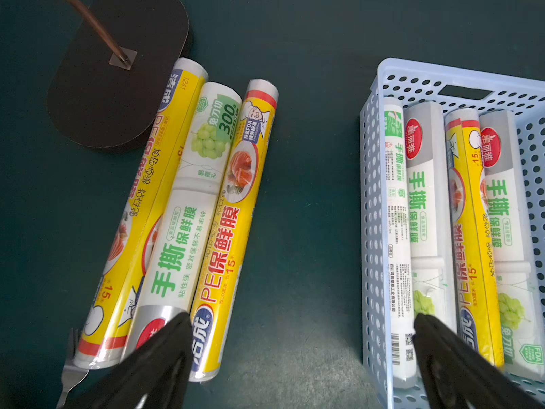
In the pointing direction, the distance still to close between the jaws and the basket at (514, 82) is 24.3 centimeters.
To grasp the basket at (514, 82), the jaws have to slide right.
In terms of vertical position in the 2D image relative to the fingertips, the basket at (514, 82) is further up.
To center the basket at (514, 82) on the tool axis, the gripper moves 25.1 centimeters to the right and 8.0 centimeters up.
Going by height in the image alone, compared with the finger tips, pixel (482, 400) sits lower.
